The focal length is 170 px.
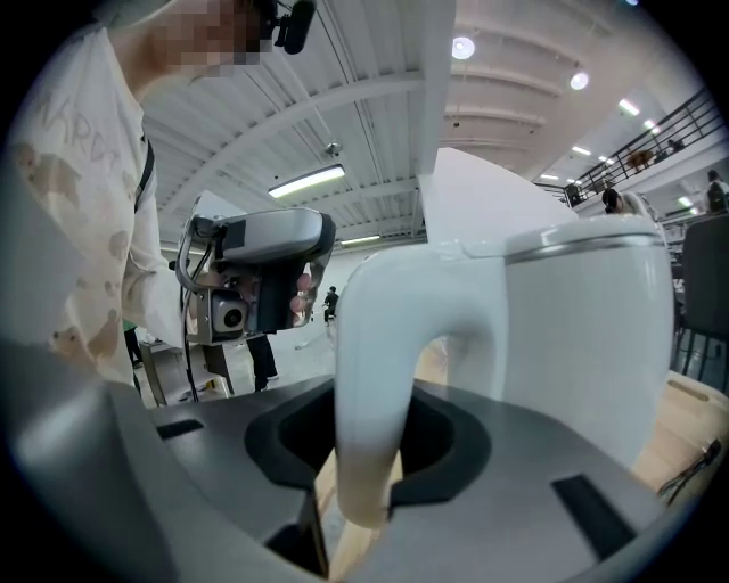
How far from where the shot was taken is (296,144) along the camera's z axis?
1.629 metres

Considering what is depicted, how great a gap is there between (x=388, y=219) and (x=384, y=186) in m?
1.498

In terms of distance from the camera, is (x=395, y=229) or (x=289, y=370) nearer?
(x=289, y=370)

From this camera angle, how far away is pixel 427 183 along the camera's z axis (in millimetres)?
2315

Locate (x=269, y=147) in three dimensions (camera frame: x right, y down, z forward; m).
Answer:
(-1.195, -1.747, 1.562)

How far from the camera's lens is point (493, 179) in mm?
2358

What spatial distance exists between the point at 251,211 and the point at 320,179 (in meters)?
1.976

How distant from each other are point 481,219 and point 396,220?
222.1cm

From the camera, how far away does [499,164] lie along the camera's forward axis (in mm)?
4942

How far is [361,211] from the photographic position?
3679mm

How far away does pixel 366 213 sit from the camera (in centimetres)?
382.1

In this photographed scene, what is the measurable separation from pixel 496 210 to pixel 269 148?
11.328 ft

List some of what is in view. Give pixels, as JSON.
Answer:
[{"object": "handle", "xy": [381, 387]}, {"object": "kettle", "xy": [570, 330]}]

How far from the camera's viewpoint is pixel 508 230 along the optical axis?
2.318 metres

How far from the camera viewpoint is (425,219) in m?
2.396

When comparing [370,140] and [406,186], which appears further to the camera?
[406,186]

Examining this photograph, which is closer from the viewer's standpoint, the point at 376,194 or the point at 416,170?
the point at 416,170

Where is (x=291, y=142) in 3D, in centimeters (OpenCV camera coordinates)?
(-92.0, -177.9, 158.7)
